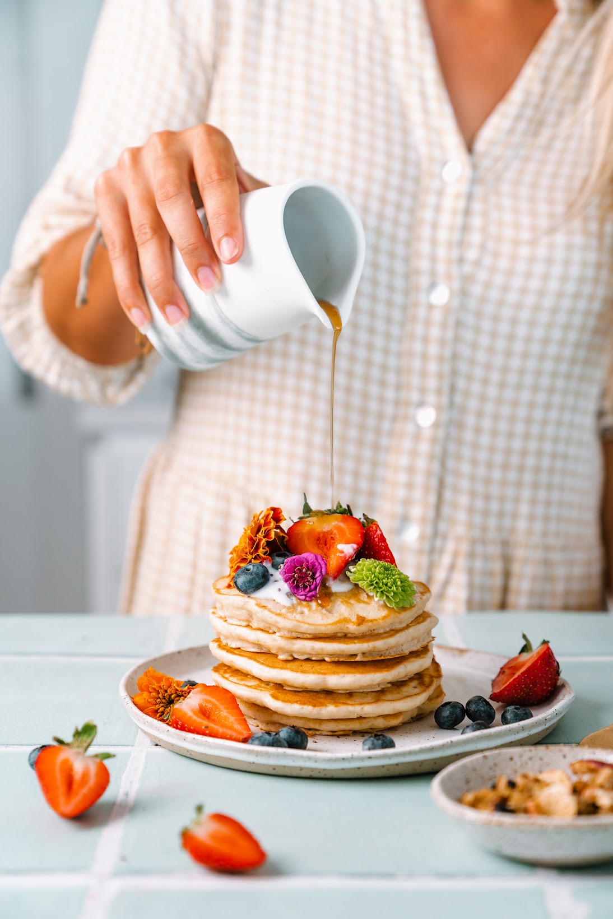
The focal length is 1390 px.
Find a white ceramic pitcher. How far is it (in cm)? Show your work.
Pixel: (268, 275)
Edge pixels: (167, 357), (353, 207)
Span in the image = sqrt((353 - 167)**2 + (357 - 207)**2) = 239 px
Physical span ~ 13.0 cm
Distance = focal length * physical span / span in the image = 1390 * 13.0 / 239 = 75.6 cm
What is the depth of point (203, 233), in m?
0.753
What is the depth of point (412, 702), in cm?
70.8
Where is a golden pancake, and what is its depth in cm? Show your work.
Pixel: (328, 644)
Edge pixels: (219, 637), (429, 640)
Span in the image = sqrt((429 - 219)**2 + (640 - 637)**2) = 210 px
Physical span ~ 10.7 cm
Distance = focal length * physical span / span in the image = 1390 * 10.7 / 210 = 70.8 cm
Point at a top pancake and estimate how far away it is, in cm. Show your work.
Pixel: (318, 612)
Edge pixels: (217, 610), (419, 614)
Span in the image = sqrt((419 - 217)**2 + (614 - 610)**2) = 202 px
Physical span ~ 10.3 cm
Distance = focal length * physical span / span in the image = 1390 * 10.3 / 202 = 70.9 cm
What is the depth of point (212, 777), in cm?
65.9
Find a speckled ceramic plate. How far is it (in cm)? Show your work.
Pixel: (347, 748)
Edge pixels: (142, 726), (553, 726)
Span in the image = 553 - 142 = 411 px
Physical span ~ 19.8 cm
Distance = focal length * physical span / span in the image = 1390 * 19.8 / 411 = 67.0 cm
